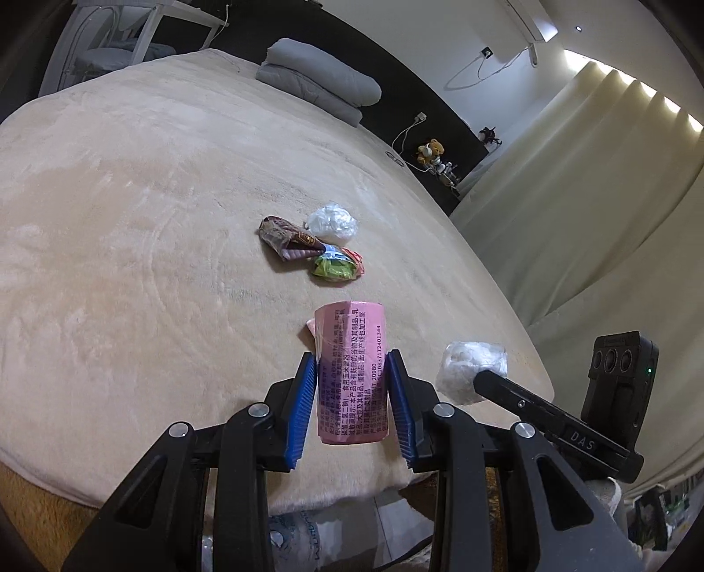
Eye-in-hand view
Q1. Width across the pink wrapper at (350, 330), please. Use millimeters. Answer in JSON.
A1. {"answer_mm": 28}

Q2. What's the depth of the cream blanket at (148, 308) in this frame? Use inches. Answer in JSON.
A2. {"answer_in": 6.1}

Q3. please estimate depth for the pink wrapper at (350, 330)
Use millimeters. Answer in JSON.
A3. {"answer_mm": 113}

